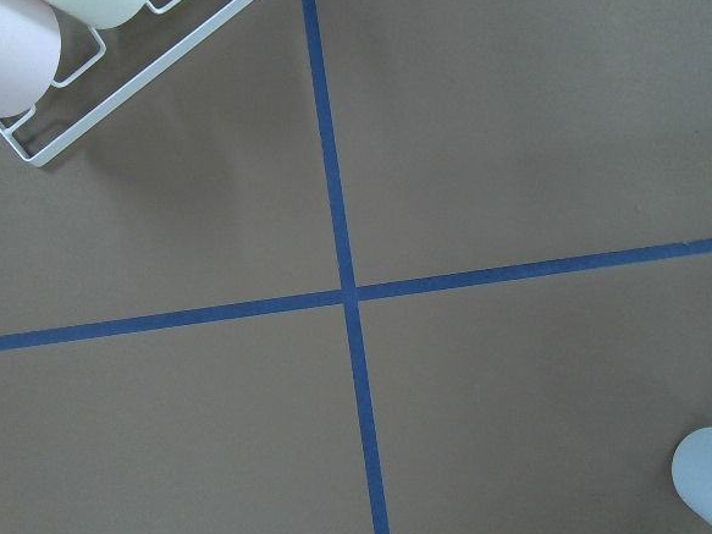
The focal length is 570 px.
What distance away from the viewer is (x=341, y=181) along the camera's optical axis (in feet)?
1.306

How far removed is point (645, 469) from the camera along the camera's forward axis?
379 mm

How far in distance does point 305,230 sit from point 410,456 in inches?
6.66

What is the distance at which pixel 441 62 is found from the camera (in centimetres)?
40.6

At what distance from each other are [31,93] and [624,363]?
0.404m

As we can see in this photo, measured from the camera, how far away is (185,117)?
403 millimetres

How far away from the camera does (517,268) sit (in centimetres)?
39.2

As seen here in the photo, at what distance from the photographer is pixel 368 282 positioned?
39.1cm

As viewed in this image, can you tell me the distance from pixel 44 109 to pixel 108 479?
0.263 metres

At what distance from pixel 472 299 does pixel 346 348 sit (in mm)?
92

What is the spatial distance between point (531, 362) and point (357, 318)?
122 millimetres

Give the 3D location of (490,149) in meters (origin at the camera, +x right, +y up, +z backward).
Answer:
(0.094, 0.082, -0.400)

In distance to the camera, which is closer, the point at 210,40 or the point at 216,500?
the point at 216,500

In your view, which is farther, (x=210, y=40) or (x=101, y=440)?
(x=210, y=40)

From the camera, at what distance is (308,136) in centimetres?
40.1

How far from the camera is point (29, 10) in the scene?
299 mm

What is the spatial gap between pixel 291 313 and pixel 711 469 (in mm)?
273

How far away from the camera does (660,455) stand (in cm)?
38.0

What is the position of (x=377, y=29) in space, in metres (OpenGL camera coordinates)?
(0.016, 0.170, -0.409)

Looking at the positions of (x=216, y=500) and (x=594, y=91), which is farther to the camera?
(x=594, y=91)

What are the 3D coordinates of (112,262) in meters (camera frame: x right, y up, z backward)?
(-0.169, 0.003, -0.394)
